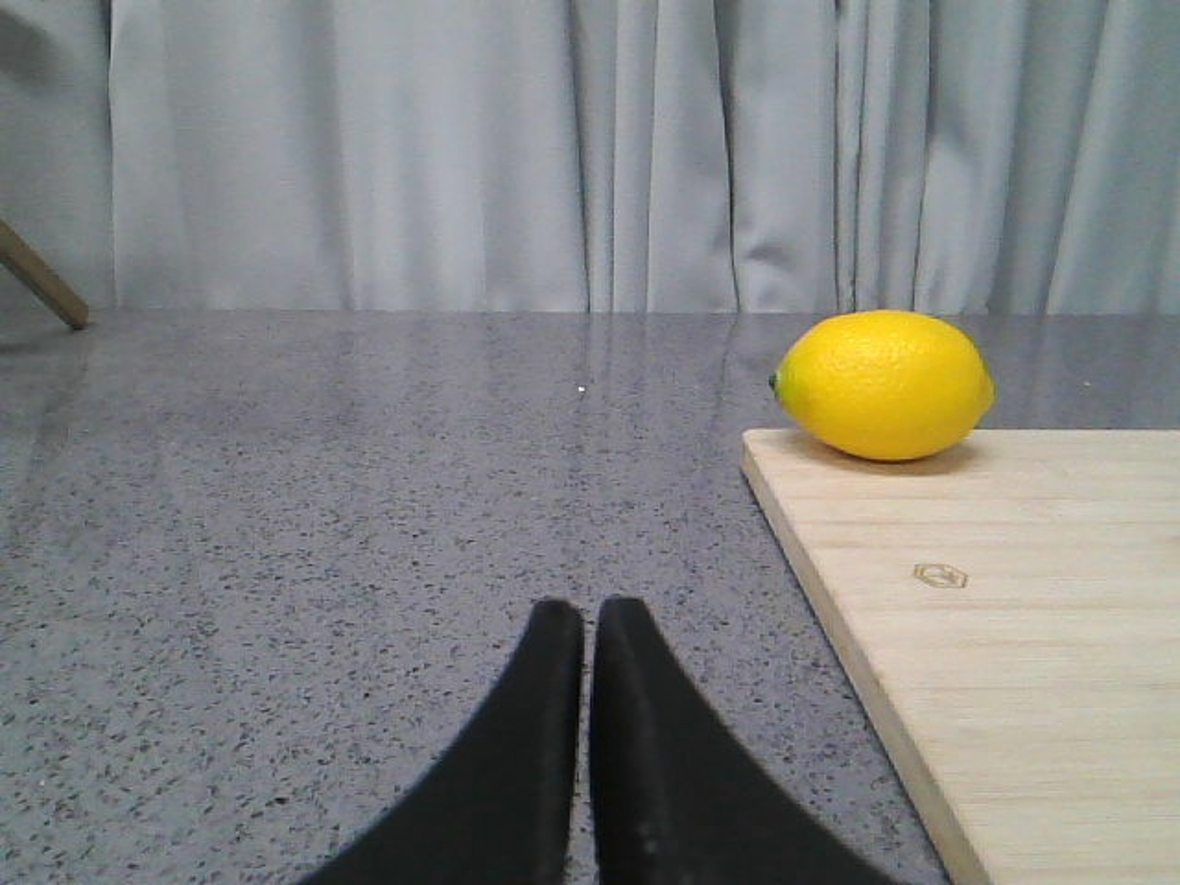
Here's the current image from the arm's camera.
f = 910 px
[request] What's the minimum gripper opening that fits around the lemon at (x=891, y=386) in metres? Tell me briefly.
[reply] Around 0.072 m across.
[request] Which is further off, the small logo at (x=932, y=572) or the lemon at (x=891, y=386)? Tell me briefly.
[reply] The lemon, I'd say.
